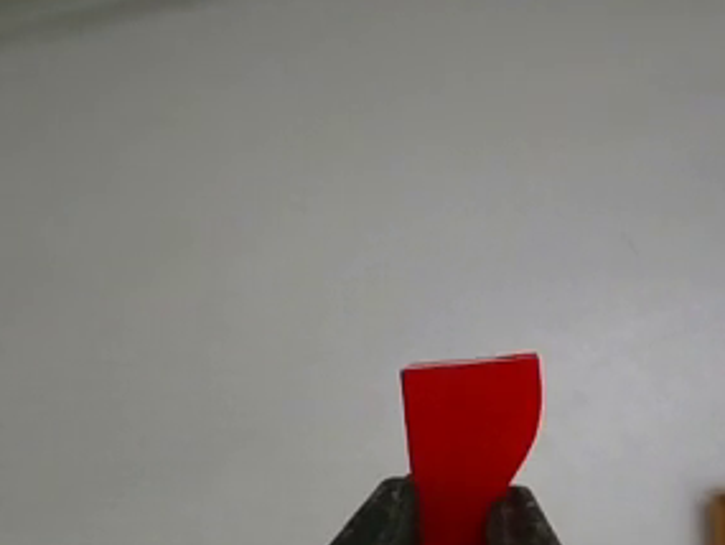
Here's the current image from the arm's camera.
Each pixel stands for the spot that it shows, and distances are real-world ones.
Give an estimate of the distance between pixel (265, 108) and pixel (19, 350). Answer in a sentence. That's roughly 13.3 centimetres.
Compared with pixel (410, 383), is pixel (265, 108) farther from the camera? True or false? True.
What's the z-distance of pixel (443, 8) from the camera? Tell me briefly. Estimated at 42.8 centimetres.
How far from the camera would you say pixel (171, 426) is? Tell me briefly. Estimated at 37.3 centimetres.
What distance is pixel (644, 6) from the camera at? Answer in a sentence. Its depth is about 42.6 centimetres.
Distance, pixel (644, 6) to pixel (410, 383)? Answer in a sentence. I get 33.7 centimetres.
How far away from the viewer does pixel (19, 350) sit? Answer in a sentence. I'd estimate 38.6 centimetres.
